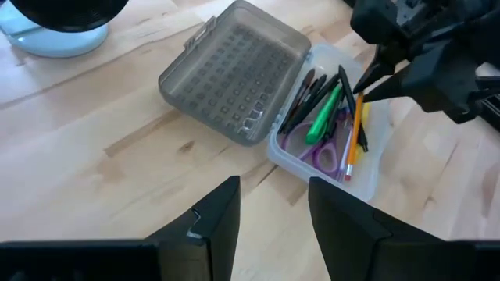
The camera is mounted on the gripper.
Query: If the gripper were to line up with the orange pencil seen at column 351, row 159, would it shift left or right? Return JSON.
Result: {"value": "right"}
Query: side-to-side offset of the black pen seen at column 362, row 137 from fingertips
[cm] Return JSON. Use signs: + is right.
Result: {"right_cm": 14.0}
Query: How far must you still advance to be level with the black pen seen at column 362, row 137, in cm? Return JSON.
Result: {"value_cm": 23.3}
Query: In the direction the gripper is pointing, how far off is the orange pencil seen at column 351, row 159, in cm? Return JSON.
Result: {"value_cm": 20.5}
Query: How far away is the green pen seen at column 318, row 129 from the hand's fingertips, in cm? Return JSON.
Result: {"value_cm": 23.1}
